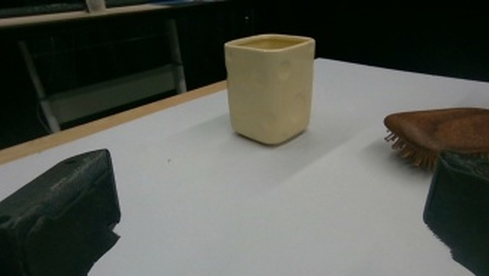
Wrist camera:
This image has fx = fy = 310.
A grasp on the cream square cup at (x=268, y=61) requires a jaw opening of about 9.6 cm.
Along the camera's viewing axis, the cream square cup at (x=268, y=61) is 31.0 cm out.
